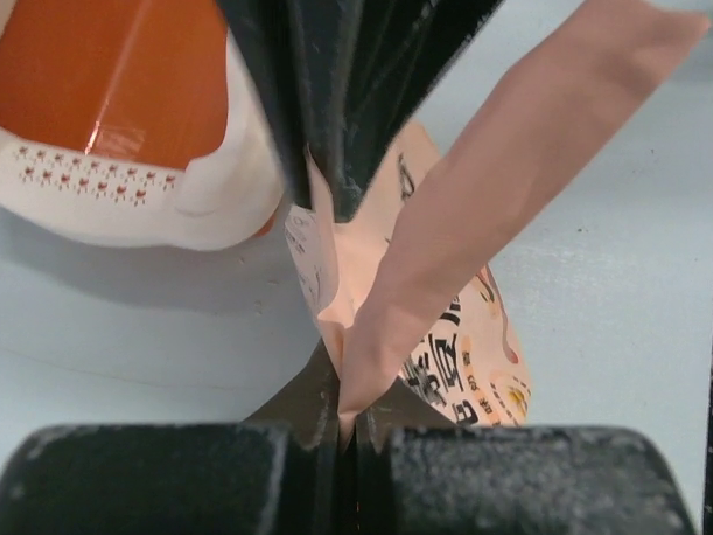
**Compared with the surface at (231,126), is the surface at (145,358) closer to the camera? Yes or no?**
No.

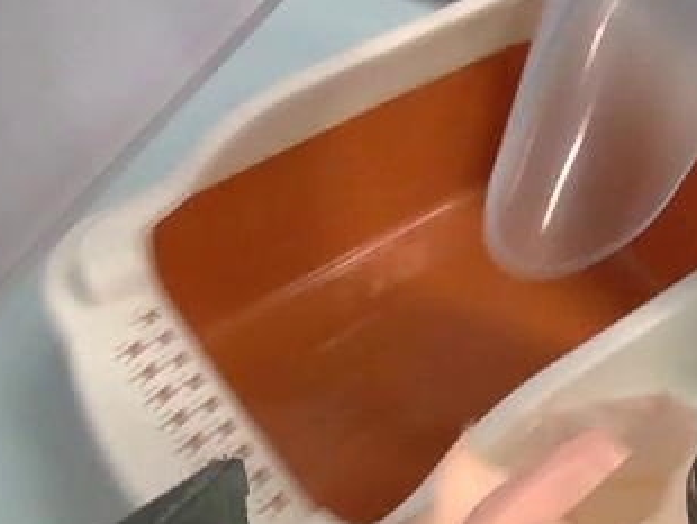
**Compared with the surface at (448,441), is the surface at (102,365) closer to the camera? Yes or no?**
Yes.

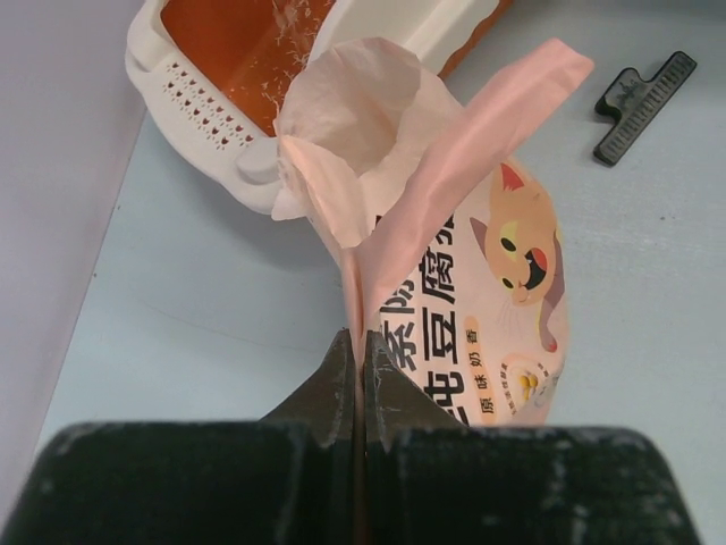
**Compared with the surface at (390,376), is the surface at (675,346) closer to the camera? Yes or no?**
No.

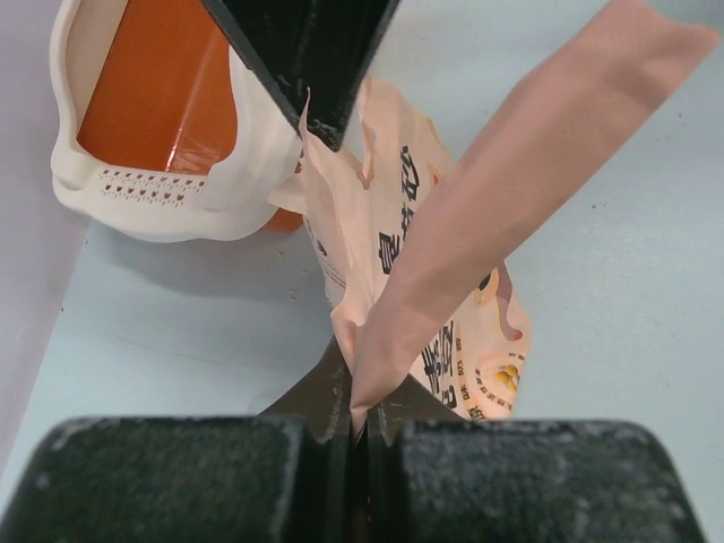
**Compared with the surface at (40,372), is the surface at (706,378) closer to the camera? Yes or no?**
Yes.

